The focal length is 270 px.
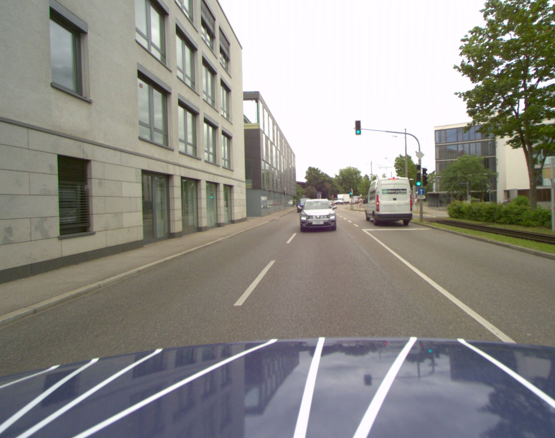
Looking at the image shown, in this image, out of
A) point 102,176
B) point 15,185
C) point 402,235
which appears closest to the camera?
point 15,185

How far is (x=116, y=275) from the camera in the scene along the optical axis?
23.7 feet

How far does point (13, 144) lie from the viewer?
6581 millimetres

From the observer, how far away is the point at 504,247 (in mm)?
7528

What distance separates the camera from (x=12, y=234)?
21.8 feet

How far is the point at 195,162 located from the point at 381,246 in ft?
33.2

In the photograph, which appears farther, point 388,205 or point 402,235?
point 388,205

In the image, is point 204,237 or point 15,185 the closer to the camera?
point 15,185

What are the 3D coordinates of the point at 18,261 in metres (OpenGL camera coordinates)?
(-5.27, -0.86, -6.75)

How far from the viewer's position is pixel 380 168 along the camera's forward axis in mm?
33969

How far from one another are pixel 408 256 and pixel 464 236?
15.9 ft

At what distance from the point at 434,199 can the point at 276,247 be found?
138 feet

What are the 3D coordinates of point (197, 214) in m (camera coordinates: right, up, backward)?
(-4.01, 0.26, -15.21)

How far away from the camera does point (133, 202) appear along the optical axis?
1015 centimetres

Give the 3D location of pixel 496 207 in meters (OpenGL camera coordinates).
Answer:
(13.00, 0.62, -14.09)

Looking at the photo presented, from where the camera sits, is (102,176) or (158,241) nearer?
(102,176)

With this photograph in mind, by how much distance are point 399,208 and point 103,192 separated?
40.5 feet

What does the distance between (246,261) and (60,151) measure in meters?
5.28

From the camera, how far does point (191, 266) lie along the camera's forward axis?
7964 millimetres

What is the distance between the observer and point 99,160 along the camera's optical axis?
28.6 ft

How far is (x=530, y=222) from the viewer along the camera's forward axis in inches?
446

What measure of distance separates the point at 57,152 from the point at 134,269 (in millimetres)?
3368

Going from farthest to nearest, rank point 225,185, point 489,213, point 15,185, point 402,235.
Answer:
point 225,185 > point 489,213 > point 402,235 > point 15,185
